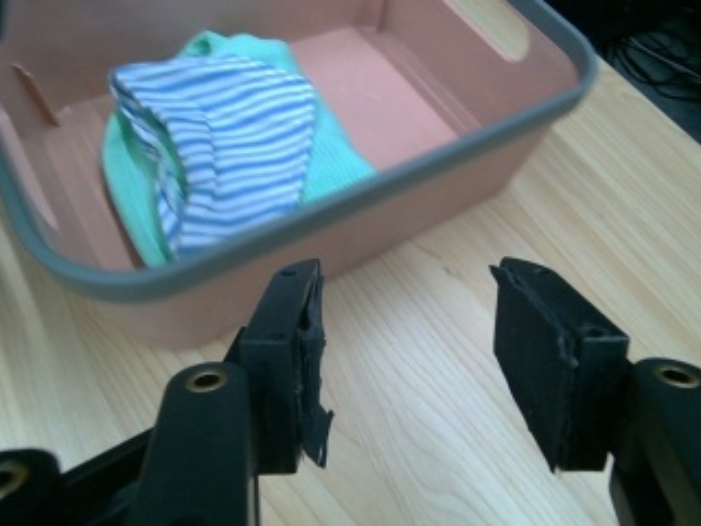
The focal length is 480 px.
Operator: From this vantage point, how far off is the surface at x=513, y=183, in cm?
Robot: 31.0 cm
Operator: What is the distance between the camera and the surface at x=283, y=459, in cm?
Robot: 7.5 cm
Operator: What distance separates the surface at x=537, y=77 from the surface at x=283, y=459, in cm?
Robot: 26.9 cm
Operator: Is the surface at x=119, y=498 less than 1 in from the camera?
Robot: no
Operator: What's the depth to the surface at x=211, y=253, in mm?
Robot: 161 mm
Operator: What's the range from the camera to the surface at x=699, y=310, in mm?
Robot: 279 mm
